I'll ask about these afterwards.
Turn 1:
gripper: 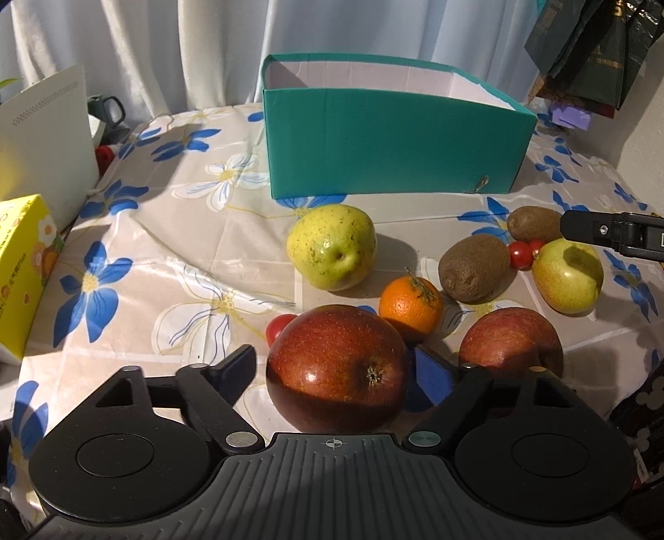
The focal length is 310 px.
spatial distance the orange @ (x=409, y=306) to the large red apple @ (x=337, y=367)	3 in.
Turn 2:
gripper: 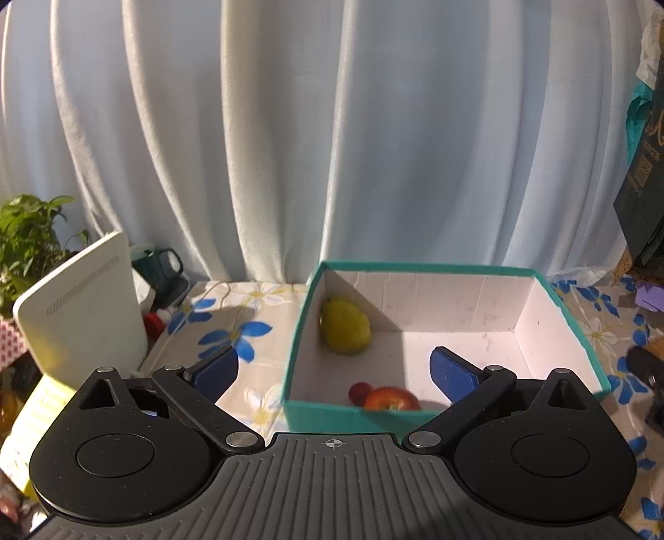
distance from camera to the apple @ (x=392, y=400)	10 in.
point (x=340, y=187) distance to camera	17 in.
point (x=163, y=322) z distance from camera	17 in.
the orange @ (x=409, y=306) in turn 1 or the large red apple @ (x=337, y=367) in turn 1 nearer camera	The large red apple.
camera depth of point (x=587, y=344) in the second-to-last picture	8 in.
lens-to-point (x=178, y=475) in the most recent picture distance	2 in.
